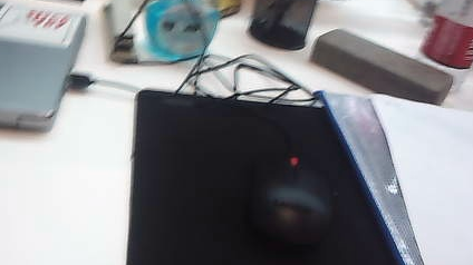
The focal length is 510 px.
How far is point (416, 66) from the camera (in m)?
0.625
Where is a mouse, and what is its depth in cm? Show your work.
Position in the image: (292, 199)
Opposite edges: (250, 200), (331, 200)
Apparent size = 331 - 250 = 81 px
Physical size ≈ 6.1 cm
Depth = focal length · physical size / apparent size = 510 · 6.1 / 81 = 38.4 cm
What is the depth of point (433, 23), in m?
0.640
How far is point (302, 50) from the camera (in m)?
0.699
